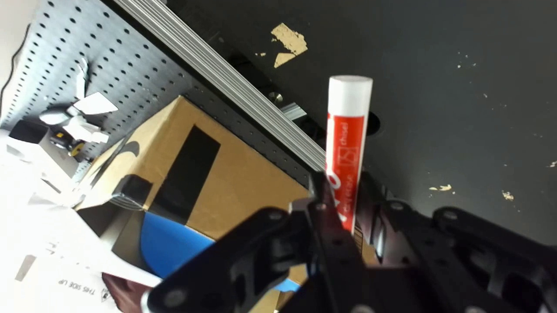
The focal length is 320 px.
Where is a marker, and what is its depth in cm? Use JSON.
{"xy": [347, 131], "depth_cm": 13.9}
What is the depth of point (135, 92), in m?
0.475
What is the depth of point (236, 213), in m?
0.452
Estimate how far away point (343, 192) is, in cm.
15.3
